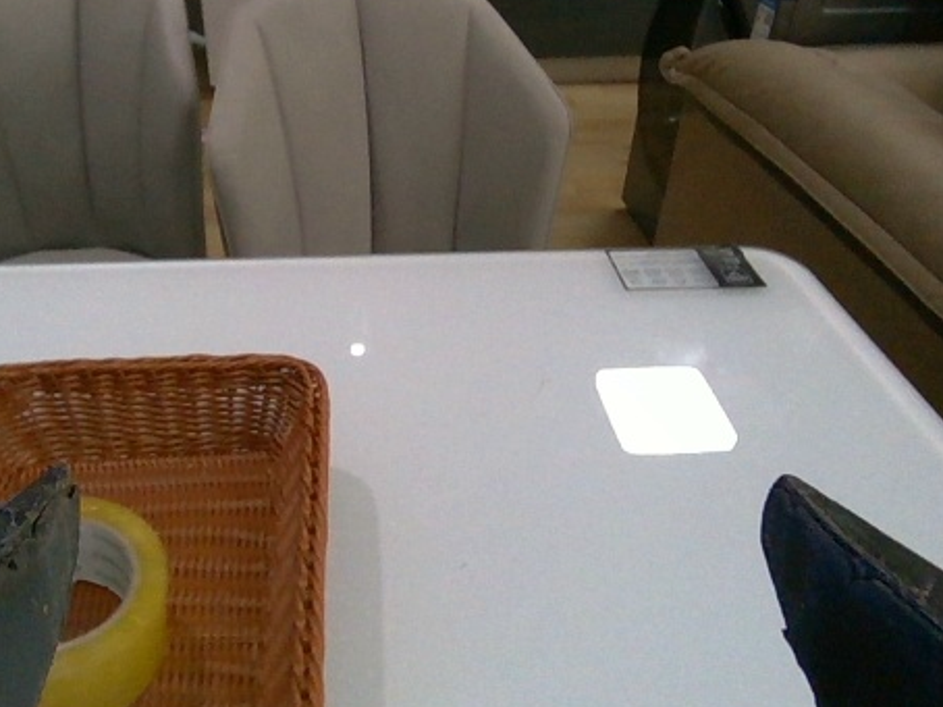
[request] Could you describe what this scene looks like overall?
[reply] A glossy white table fills most of the view, with a woven brown basket at the left holding a yellow ring-shaped roll. Padded light-coloured seats stand behind the table, and a brown cushioned piece of furniture is at the upper right. Dark gripper fingers poke in from the lower left and right edges.
[request] how much do we shift the wrist sideways to center the fingers on the tape at pixel (x=102, y=643)
Measure in cm. Leave out the unit. Use signs: + is left.
[reply] 12.6
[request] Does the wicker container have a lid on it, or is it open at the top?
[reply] Open at the top
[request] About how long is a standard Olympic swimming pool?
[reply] A standard Olympic swimming pool is 50 metres long.
[request] What forward distance along the gripper's axis separates the fingertips from the tape at pixel (x=102, y=643) (cm)? Leave out the unit.
[reply] 18.0
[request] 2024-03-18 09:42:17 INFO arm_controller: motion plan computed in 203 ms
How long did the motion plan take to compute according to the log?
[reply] The motion plan took 203 ms to compute.
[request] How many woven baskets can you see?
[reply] Just one
